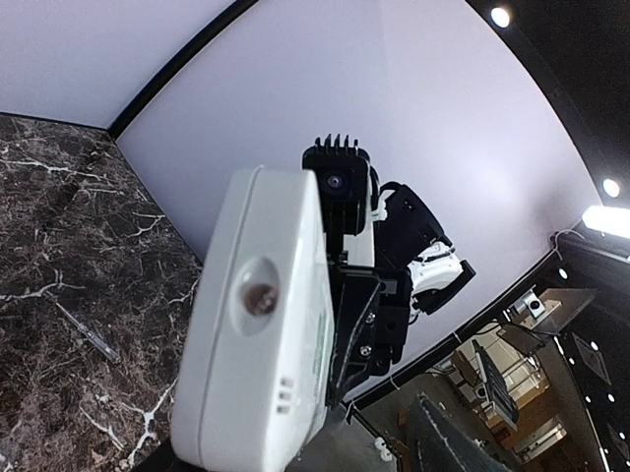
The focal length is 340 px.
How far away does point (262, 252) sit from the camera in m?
0.05

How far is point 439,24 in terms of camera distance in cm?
68.1

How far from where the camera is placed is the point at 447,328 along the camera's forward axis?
0.78 metres

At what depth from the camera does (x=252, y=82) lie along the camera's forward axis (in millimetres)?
772

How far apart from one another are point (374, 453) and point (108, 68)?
118.0 cm

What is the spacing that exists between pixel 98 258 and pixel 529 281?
941 millimetres

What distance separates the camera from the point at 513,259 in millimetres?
734

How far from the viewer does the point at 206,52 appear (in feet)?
2.56

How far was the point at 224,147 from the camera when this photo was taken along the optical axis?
0.81 metres

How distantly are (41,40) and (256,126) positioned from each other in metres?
0.53

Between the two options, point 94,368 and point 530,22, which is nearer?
point 94,368

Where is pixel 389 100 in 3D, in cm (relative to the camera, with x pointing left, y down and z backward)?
(-19.3, -31.9, -73.1)

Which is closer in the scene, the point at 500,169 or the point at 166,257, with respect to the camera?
the point at 166,257

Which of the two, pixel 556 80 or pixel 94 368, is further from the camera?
pixel 556 80

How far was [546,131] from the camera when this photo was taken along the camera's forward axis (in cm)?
67.4

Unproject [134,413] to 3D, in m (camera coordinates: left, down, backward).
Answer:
(0.221, 0.226, -0.354)

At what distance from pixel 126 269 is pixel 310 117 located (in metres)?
0.52
